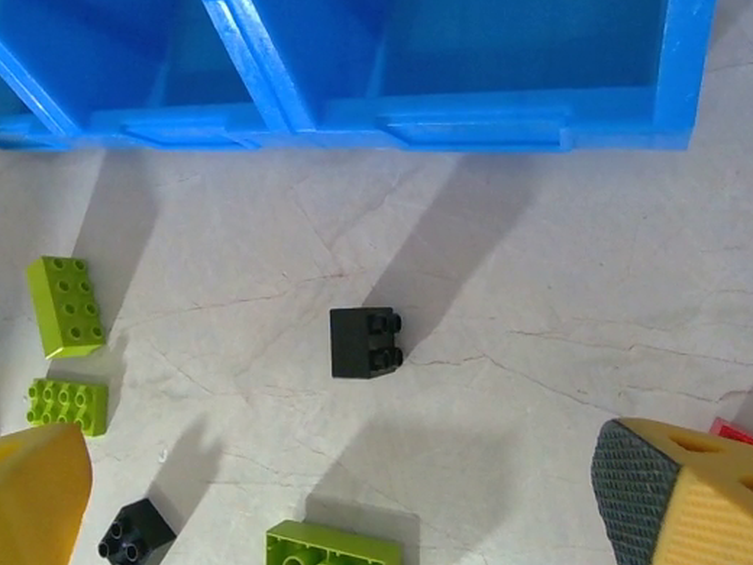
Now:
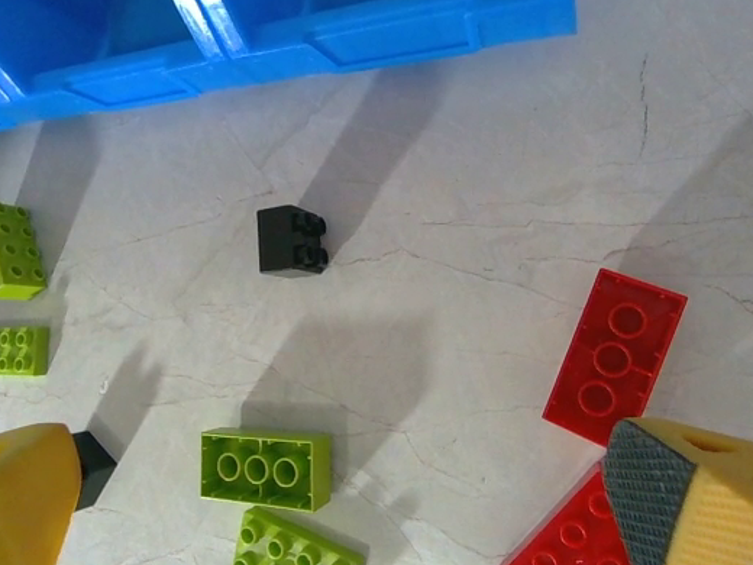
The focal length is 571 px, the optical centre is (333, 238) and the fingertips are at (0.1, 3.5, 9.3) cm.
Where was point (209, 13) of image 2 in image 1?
[274, 88]
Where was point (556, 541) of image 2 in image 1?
out of view
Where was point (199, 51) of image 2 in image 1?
[261, 119]
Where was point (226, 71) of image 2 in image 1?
[291, 138]
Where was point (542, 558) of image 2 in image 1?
out of view
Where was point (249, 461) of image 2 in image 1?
out of view
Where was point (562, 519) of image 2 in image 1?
out of view
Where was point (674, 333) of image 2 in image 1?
out of view
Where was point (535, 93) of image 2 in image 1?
[645, 198]
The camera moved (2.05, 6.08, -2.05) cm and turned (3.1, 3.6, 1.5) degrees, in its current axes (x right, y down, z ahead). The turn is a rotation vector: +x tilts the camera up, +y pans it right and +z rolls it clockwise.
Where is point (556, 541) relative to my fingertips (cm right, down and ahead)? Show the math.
Same point in image 1: out of view, so can't triangulate
Depth ≈ 22.2 cm
Right of the camera ≈ 8.8 cm
Down from the camera ≈ 11.9 cm
From the fingertips = (right, down, depth) - fingertips = (8.8, 11.9, 22.2) - (0.1, 3.5, 9.3) = (8.7, 8.4, 12.9) cm
Between the fingers? no
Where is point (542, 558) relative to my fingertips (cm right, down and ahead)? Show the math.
Same point in image 1: out of view, so can't triangulate
Depth ≈ 22.3 cm
Right of the camera ≈ 8.3 cm
Down from the camera ≈ 12.7 cm
From the fingertips = (right, down, depth) - fingertips = (8.3, 12.7, 22.3) - (0.1, 3.5, 9.3) = (8.2, 9.2, 13.0) cm
Between the fingers? no
